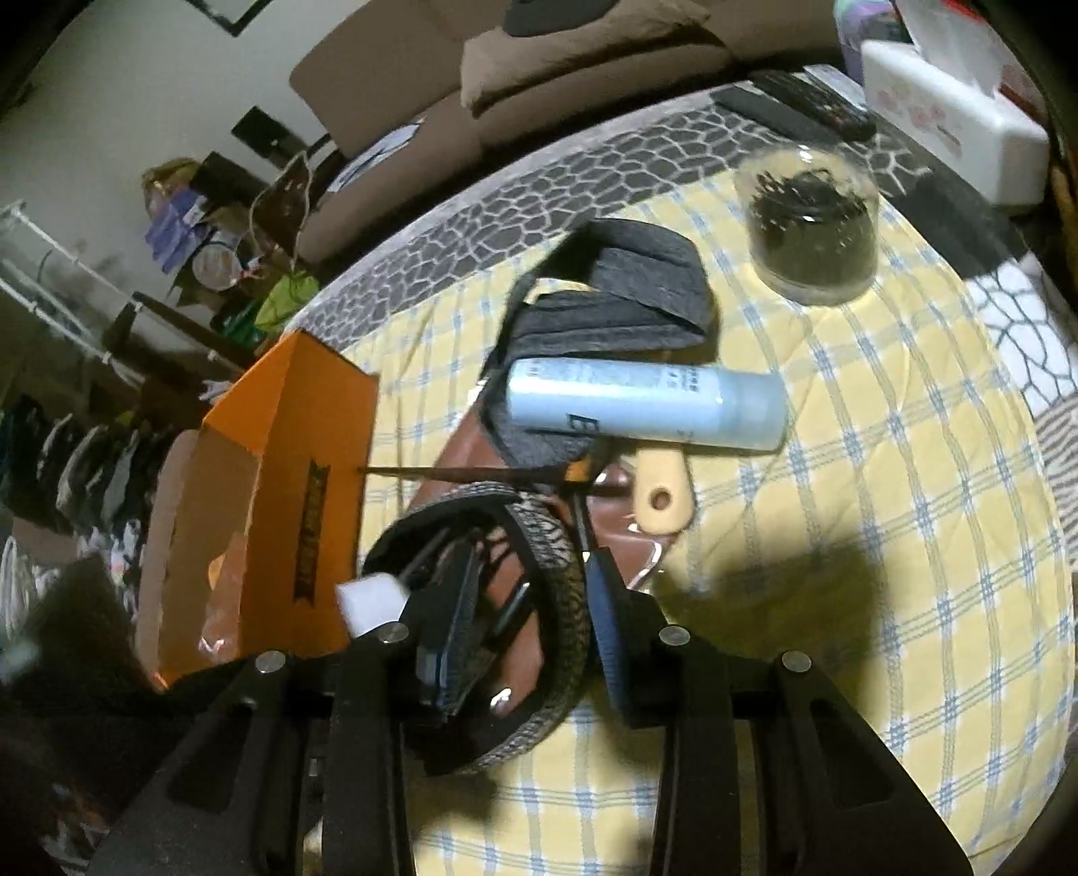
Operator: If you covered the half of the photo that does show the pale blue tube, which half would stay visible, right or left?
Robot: left
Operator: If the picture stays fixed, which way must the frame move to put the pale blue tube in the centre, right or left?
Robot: right
